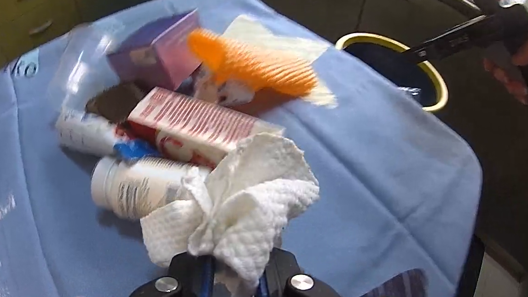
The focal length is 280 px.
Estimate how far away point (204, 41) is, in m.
0.22
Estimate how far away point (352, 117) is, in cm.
27.9
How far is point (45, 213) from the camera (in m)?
0.21
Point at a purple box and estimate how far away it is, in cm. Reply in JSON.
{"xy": [155, 56], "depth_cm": 23.6}
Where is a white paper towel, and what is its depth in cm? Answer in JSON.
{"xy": [231, 216], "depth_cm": 9.5}
